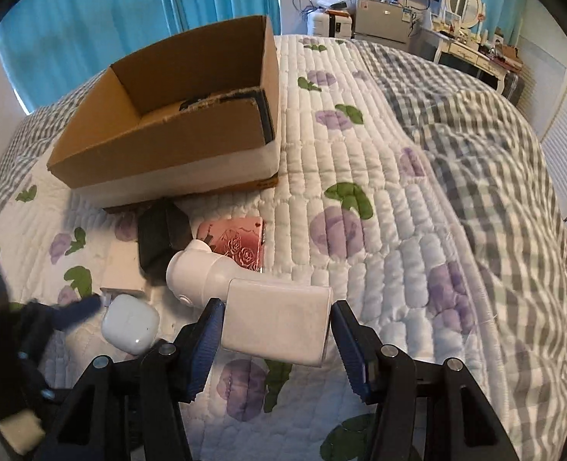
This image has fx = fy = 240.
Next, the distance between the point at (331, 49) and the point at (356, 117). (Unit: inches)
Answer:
Close to 9.4 inches.
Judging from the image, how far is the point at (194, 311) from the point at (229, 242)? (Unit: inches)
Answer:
roughly 2.7 inches
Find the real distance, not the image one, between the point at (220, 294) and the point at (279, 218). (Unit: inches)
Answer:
approx 3.9 inches
